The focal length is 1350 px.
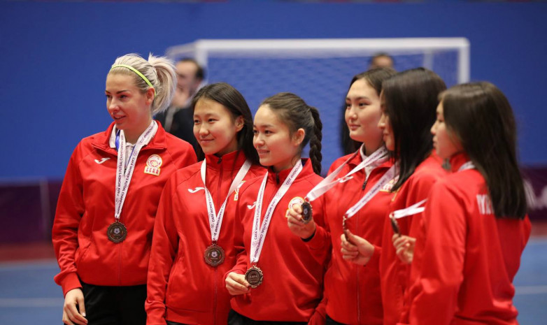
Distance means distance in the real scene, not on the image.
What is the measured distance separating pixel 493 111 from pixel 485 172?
0.21m

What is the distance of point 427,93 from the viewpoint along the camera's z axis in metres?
4.90

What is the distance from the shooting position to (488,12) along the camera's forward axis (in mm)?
19781

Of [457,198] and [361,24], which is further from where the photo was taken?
[361,24]

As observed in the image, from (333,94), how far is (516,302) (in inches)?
249

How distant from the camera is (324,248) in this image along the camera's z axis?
18.8ft

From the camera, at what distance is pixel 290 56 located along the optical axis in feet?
61.4

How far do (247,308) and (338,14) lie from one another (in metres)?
13.6

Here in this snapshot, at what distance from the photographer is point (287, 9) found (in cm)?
1881

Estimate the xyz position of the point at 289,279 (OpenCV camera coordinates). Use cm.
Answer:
(7, 50, 571)

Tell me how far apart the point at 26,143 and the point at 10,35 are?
1.40 meters

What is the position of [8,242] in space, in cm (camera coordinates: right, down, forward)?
(-343, 104, 1742)

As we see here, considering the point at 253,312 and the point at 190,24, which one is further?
the point at 190,24

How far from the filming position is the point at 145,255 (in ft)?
20.6

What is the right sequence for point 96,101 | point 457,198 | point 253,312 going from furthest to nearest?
point 96,101
point 253,312
point 457,198

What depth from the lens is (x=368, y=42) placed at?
52.7 ft

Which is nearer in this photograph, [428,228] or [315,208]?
[428,228]

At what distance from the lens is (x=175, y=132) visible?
11125mm

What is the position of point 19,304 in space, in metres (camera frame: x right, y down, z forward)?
(-2.48, 1.38, 13.12)

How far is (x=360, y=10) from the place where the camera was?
62.8ft

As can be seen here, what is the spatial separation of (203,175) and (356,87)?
3.59ft

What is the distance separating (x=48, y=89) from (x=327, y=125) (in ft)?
12.9

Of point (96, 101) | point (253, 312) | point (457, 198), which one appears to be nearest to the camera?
point (457, 198)
